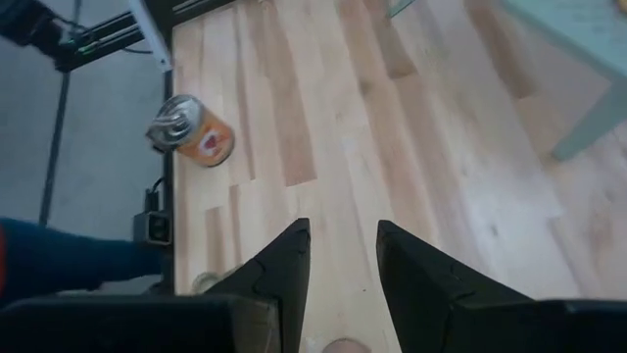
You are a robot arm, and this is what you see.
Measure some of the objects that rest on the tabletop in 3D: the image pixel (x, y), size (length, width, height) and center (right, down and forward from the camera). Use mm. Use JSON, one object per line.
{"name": "orange can", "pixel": [183, 125], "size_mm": [81, 78, 86], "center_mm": [-170, -57, 468]}

